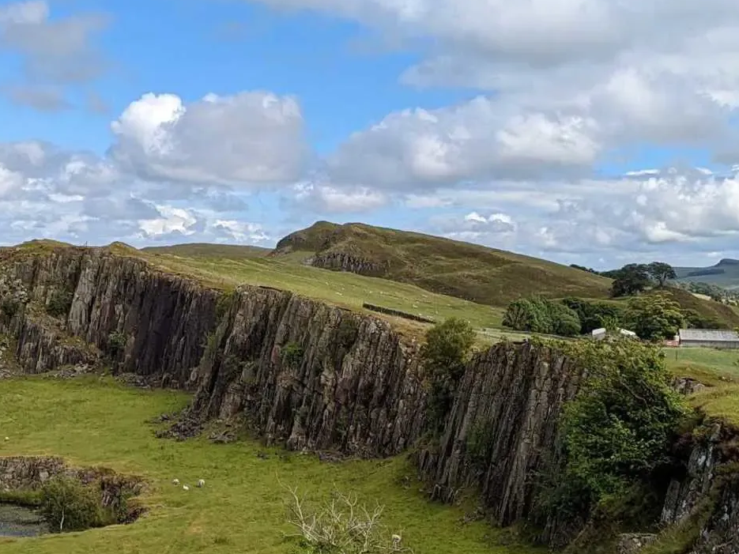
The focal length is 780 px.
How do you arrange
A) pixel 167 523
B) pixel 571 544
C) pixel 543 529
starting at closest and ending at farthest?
pixel 571 544 < pixel 543 529 < pixel 167 523

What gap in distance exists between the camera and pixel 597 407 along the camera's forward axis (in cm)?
3450

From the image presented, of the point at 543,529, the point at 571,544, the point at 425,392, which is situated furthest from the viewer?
the point at 425,392

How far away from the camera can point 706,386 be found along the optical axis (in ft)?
142

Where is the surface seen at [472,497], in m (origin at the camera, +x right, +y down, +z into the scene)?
(7.16, 15.45, 53.15)

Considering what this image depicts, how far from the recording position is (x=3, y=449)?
74.2m

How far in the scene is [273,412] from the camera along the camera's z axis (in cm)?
7688

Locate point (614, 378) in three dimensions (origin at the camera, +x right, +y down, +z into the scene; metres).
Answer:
(10.95, 4.63, 34.42)

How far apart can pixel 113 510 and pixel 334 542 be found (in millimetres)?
43043

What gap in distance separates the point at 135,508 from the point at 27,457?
17.5 metres

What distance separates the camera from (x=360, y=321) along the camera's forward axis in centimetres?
7446

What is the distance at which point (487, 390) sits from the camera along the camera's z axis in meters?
54.7

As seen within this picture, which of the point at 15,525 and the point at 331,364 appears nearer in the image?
the point at 15,525

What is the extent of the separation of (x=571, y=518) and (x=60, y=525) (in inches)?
1557

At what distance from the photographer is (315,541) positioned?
25349 millimetres

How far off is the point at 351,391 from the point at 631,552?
47.9 m

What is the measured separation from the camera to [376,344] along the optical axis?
71.5 meters

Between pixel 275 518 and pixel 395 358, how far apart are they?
66.5ft

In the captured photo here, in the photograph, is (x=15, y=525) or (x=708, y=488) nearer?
(x=708, y=488)

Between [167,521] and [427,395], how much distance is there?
2298 centimetres

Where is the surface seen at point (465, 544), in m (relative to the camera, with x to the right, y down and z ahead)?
(5.93, 16.68, 47.04)

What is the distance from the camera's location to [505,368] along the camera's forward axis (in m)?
53.3

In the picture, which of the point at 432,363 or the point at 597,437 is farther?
the point at 432,363
